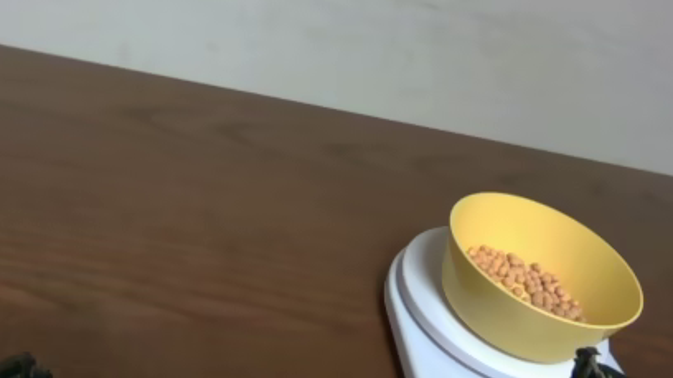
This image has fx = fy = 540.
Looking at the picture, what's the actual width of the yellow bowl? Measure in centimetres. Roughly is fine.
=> 11 cm
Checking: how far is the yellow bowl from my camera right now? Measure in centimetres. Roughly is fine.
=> 37 cm
